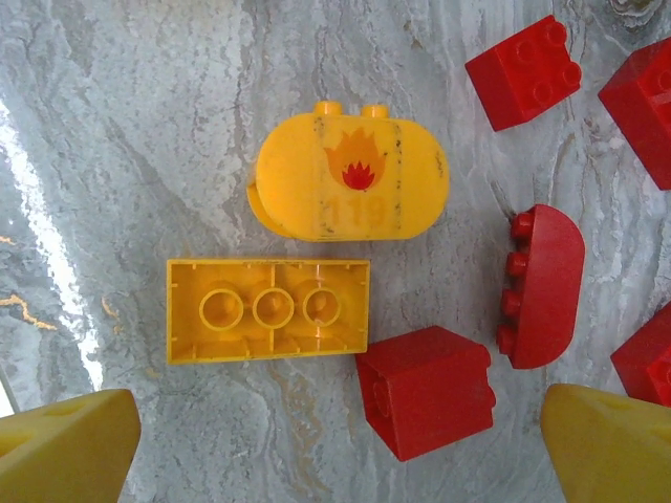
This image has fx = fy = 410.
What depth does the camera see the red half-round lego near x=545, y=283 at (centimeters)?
about 15.2 cm

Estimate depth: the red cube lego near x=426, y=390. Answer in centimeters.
about 13.9 cm

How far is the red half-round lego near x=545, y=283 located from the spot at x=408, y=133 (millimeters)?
about 78 mm

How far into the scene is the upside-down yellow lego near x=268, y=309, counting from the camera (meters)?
about 0.135 m

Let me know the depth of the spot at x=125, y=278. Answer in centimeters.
about 13.7 cm

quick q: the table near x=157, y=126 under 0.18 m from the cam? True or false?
true

